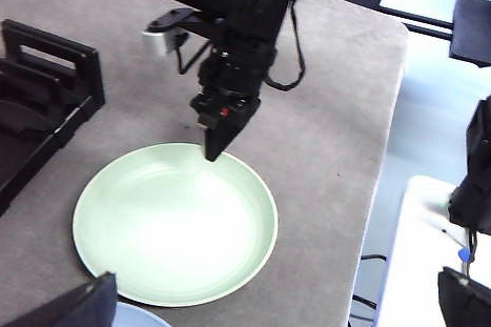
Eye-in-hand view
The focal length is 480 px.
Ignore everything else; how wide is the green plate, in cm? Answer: 20.3 centimetres, roughly.
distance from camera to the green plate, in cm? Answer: That's 50.5 centimetres.
